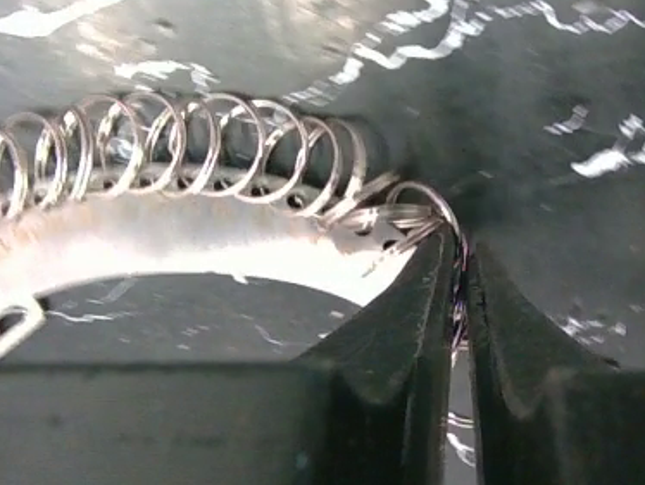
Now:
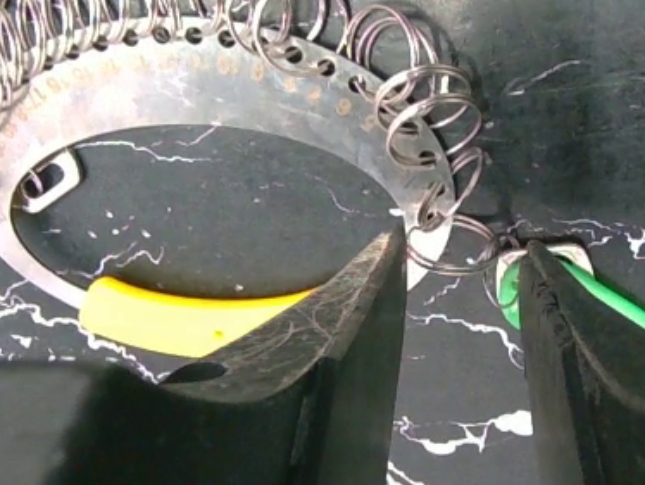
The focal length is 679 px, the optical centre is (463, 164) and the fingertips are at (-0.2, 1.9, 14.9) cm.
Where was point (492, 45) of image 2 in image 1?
[402, 168]
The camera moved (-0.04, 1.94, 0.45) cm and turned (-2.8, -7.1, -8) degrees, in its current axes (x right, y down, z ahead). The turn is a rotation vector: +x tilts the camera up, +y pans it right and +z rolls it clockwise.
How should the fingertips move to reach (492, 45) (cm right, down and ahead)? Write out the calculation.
Match in image 1: (402, 168)
Lens distortion: small
Corrected for the turn = (402, 168) rotated by (2.8, 7.1, 8) degrees = (488, 132)
Shift in y = 132 − 45 = 87 px
Pixels from centre = 132 − 164 = -32 px
Depth = (focal length × move down − pixels from centre × move ahead) ÷ shift = (679 × 1.94 − (-32) × 0.45) ÷ 87 = (1317.26 − (-14.4)) ÷ 87 = 1331.66 ÷ 87 = 15.3 cm
Right of the camera = (x − centre x) × depth ÷ focal length = (492 − 463) × 15.3 ÷ 679 = 0.7 cm
Down from the camera = (y − centre y) × depth ÷ focal length = (45 − 164) × 15.3 ÷ 679 = -2.7 cm
From the fingertips = (right, down, depth) − fingertips = (0.7, -2.7, 15.3) − (-0.2, 1.9, 14.9) = (0.9, -4.6, 0.4) cm
Between the fingers? no
